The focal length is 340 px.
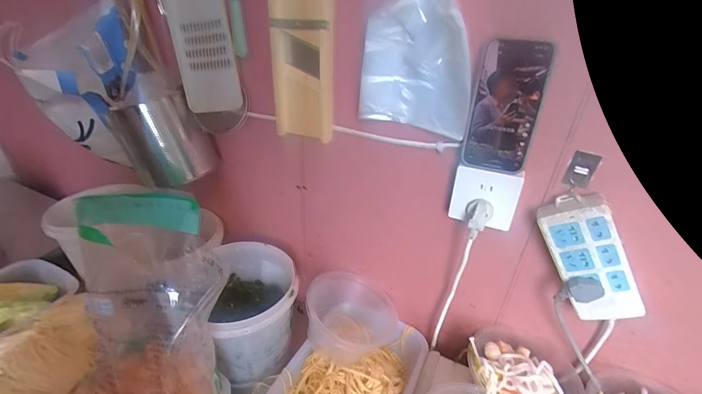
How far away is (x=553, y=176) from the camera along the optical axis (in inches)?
18.02

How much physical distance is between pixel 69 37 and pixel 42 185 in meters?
0.973

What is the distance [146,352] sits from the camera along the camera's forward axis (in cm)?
39.4

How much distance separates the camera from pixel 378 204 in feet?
2.113

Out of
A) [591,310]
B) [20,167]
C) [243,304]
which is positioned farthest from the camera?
[20,167]

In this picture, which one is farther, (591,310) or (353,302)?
(353,302)

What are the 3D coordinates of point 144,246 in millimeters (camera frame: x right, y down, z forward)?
(-320, 76, 528)

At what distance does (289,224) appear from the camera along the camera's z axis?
0.728m

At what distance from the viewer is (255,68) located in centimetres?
68.0

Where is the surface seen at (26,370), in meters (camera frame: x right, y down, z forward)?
(-0.516, 0.276, 0.540)

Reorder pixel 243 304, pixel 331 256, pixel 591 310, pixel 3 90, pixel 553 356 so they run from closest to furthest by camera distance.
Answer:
pixel 591 310
pixel 553 356
pixel 243 304
pixel 331 256
pixel 3 90

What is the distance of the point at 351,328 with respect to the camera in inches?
27.18

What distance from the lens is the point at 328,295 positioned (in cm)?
69.9

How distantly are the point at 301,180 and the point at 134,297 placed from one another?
33.3 centimetres

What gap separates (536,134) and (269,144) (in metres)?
0.424

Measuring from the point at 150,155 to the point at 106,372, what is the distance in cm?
38.6

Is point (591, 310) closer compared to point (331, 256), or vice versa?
point (591, 310)

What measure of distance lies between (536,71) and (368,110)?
0.707 ft

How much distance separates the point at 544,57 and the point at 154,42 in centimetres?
74.2

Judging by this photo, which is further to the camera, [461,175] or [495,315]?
[495,315]

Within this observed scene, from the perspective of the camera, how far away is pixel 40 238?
1.014 meters

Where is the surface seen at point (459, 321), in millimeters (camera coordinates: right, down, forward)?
(202, 232, 634)

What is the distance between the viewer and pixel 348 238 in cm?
70.8
